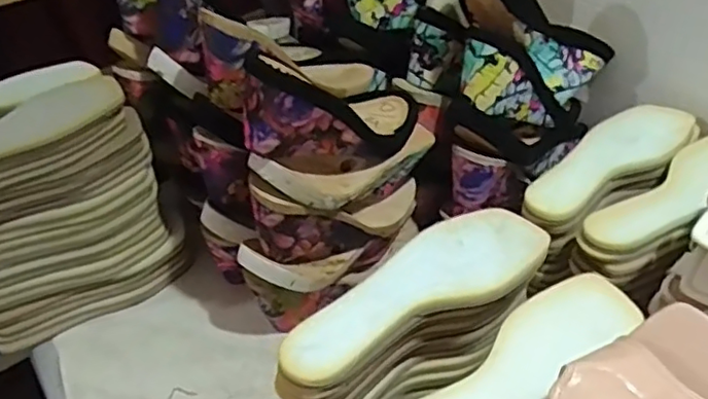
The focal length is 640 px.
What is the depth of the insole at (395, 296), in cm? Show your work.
Edges: (279, 367), (543, 229)
Physical span: about 23.7 cm
Span in the image = sqrt((543 - 279)^2 + (367 - 229)^2) = 298 px
Distance = focal length * physical span / span in the image = 640 * 23.7 / 298 = 50.9 cm
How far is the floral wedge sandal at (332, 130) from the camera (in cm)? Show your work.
Edges: (244, 136), (434, 136)
Physical span: about 18.7 cm
Span in the image = 434 - 244 = 190 px
Distance = focal length * physical span / span in the image = 640 * 18.7 / 190 = 63.0 cm
